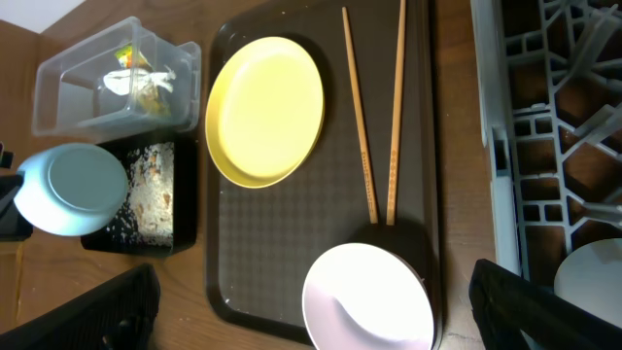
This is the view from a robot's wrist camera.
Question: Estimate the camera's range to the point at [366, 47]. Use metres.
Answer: 0.333

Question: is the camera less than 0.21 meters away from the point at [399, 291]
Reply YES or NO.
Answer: NO

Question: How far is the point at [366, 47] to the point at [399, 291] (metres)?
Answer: 0.247

